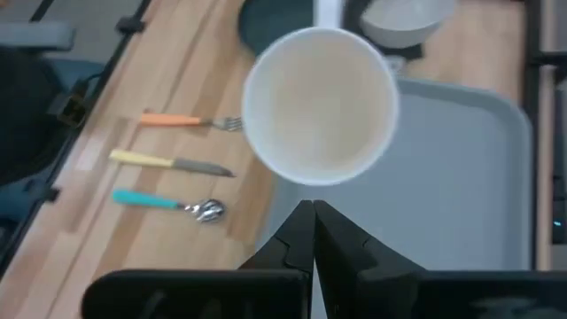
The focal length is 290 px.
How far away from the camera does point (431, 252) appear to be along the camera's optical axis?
1.351 feet

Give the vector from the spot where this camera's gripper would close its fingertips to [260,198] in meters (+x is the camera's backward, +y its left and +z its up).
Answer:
(-0.347, 0.048, -0.038)

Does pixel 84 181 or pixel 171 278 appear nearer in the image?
pixel 171 278

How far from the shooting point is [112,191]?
1.560 ft

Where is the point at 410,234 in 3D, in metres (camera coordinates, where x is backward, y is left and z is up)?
(-0.422, -0.185, -0.106)

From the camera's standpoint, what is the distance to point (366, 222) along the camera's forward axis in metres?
0.431

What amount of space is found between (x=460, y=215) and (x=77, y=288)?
1.908ft

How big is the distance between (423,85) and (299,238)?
1.592 ft

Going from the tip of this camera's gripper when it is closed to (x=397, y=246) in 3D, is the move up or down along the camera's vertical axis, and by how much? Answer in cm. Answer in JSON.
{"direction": "down", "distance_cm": 10.5}

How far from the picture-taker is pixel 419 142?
46.5cm

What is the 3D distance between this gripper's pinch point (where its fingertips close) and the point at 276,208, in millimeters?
329

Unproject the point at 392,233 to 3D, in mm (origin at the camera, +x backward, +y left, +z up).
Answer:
(-424, -158, -105)

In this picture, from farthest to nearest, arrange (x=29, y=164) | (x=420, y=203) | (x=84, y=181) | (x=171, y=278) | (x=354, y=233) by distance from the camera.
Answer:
(x=29, y=164) → (x=84, y=181) → (x=420, y=203) → (x=354, y=233) → (x=171, y=278)

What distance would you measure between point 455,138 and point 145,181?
51.1cm

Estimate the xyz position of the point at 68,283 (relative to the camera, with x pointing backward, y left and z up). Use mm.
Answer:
(-433, 327, -185)

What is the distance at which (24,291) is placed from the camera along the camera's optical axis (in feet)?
1.423

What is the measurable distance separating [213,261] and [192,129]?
22.3 centimetres

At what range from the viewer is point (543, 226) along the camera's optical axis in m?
0.402

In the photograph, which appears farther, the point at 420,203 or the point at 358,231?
the point at 420,203

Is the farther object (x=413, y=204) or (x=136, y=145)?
(x=136, y=145)

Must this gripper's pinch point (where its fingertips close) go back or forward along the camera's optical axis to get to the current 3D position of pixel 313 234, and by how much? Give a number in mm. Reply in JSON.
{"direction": "back", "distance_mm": 32}

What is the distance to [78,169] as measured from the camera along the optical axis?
0.492m

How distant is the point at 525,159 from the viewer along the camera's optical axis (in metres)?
0.422

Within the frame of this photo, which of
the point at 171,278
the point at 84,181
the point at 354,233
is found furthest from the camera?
the point at 84,181

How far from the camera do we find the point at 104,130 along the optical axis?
0.513 m

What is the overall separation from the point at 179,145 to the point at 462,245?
0.467 m
